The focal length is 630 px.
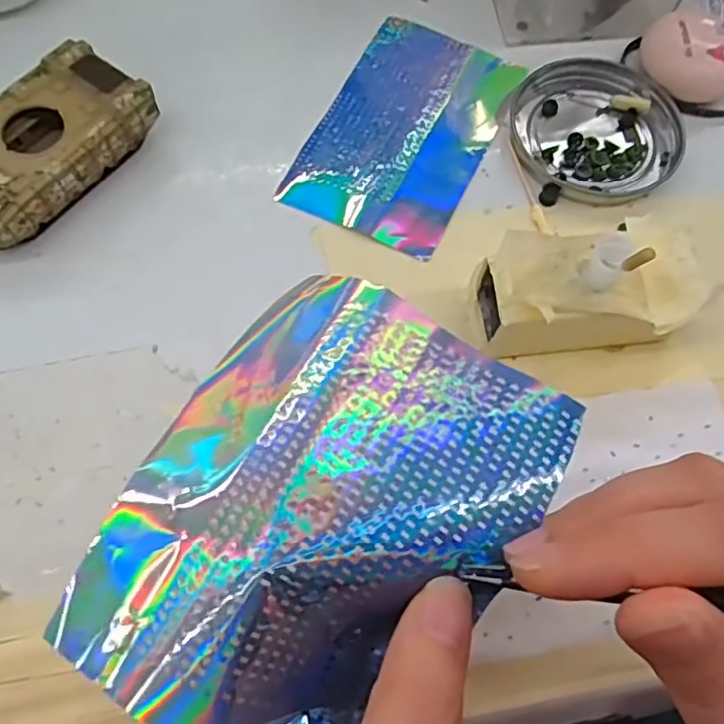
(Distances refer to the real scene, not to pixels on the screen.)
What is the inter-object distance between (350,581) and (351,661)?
0.086ft

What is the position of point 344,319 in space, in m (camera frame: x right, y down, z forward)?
(-0.005, -0.012, 0.182)

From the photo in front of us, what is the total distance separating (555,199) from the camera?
283mm

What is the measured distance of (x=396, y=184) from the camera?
28.2 cm

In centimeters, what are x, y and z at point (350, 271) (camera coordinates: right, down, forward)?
(-0.5, -3.8, 26.9)

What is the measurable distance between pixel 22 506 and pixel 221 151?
0.173m

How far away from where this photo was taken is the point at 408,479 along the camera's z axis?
162 mm

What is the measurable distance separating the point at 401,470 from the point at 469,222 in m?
0.152

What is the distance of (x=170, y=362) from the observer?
251mm

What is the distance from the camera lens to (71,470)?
0.235m

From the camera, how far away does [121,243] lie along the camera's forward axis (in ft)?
0.891

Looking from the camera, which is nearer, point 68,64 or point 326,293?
point 326,293

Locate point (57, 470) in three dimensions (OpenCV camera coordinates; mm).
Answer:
(-113, 40, 235)

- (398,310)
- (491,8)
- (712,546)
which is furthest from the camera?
(491,8)

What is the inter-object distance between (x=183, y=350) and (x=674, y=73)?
0.257 meters

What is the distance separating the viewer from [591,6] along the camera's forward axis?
0.315 metres

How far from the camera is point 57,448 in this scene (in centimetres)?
23.8

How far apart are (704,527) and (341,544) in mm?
81

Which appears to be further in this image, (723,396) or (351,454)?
(723,396)

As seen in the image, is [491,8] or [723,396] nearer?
[723,396]

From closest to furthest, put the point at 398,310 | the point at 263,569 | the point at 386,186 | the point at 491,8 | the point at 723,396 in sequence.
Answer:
1. the point at 263,569
2. the point at 398,310
3. the point at 723,396
4. the point at 386,186
5. the point at 491,8

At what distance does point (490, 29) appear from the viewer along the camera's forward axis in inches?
12.70

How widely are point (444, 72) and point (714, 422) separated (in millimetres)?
201
